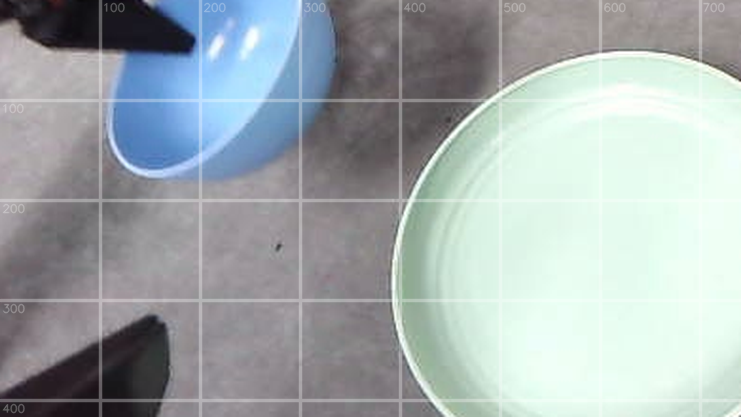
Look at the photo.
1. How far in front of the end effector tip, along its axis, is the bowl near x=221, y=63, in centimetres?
38.2 centimetres
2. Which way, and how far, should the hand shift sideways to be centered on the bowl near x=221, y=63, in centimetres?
Left by 15.4 centimetres
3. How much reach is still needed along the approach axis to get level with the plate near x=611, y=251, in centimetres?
24.6 centimetres
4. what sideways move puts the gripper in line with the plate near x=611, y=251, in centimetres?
Right by 6.0 centimetres
